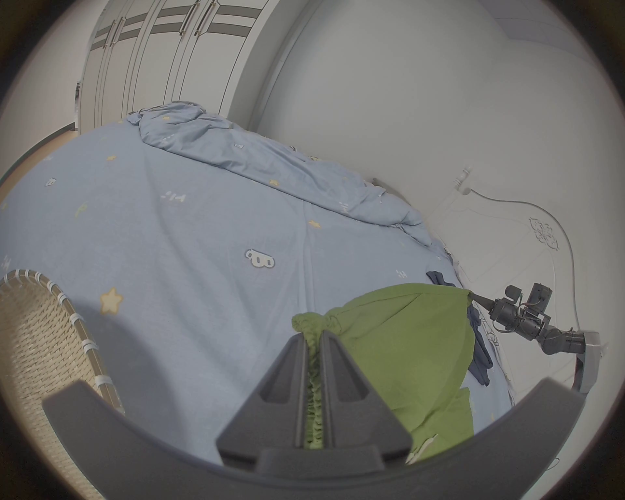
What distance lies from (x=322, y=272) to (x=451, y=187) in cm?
133.5

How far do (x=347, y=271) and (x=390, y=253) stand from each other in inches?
9.91

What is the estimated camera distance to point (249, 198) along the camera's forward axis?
0.379 metres

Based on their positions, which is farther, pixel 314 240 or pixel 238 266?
pixel 314 240

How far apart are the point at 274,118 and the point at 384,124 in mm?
905

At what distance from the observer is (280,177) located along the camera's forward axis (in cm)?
48.5

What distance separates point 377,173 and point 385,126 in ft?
1.429

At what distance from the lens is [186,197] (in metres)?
0.285

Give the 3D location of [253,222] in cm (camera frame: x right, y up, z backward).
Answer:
(-12.2, 5.5, -33.1)

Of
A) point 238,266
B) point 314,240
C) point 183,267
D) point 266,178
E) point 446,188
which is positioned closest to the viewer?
point 183,267

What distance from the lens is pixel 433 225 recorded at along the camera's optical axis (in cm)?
110.2

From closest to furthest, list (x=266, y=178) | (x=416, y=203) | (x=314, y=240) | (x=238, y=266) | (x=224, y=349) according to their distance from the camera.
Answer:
1. (x=224, y=349)
2. (x=238, y=266)
3. (x=314, y=240)
4. (x=266, y=178)
5. (x=416, y=203)

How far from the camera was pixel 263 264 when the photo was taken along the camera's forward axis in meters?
0.274

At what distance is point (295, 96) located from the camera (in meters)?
1.001

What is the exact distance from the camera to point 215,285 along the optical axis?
0.692 feet

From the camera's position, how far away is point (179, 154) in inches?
14.21

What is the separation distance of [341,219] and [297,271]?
291mm

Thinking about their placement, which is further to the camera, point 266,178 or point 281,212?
point 266,178

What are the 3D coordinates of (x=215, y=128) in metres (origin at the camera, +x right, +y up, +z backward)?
(-0.360, 0.445, -0.480)

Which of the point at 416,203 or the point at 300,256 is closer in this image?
the point at 300,256

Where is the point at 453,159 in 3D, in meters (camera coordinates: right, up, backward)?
(1.158, 0.750, -1.032)

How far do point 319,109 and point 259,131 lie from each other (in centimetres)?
51.5

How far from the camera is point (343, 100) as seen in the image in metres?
1.029
